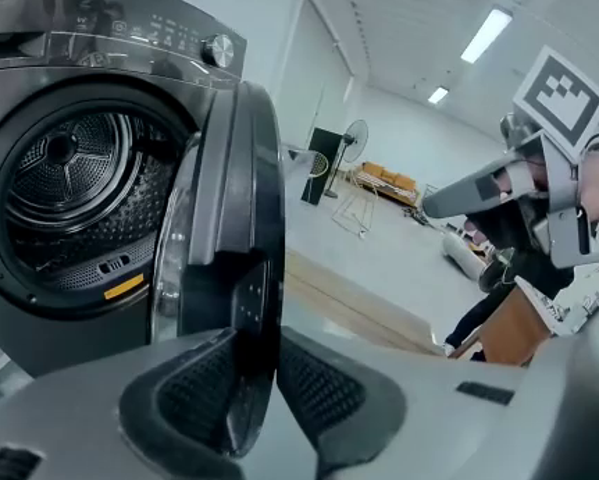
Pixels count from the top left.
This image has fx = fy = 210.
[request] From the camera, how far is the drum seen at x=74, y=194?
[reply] About 45.4 cm
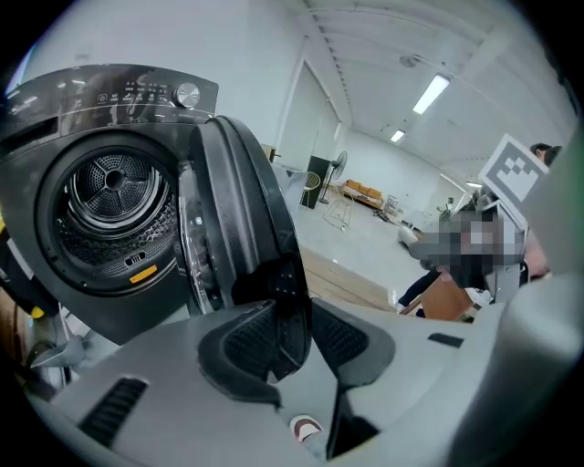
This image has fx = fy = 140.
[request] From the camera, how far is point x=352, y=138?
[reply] About 451.0 cm
